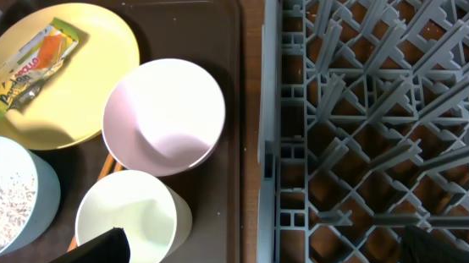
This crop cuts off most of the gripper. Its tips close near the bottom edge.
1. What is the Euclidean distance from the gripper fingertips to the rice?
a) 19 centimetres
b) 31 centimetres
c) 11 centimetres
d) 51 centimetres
b
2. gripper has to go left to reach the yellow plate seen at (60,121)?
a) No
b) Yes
b
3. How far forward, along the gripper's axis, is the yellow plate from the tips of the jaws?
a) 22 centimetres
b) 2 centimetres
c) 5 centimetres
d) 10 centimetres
a
